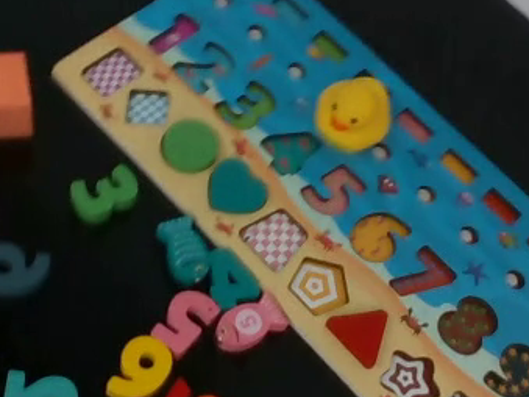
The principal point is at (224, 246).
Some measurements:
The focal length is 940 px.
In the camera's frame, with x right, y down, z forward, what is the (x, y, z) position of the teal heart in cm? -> (0.9, -3.4, 59.4)
